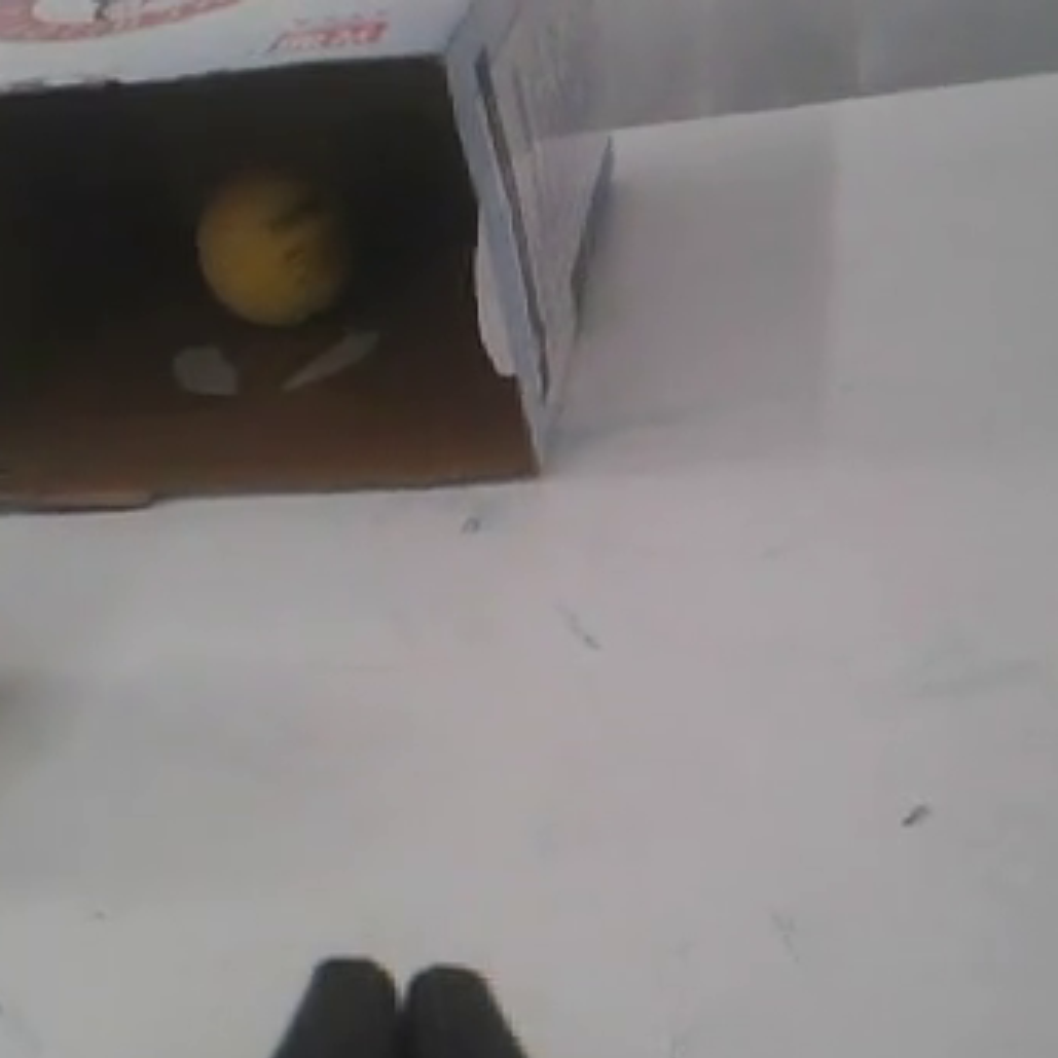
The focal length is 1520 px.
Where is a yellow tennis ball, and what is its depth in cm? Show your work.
Pixel: (269, 229)
Opposite edges: (274, 171), (274, 325)
Apparent size = 325 - 171 = 154 px
True size: about 5.6 cm
Distance = focal length * true size / apparent size = 1520 * 5.6 / 154 = 55.3 cm
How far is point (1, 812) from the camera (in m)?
0.397
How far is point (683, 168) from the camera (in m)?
0.635
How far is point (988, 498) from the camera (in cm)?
40.9
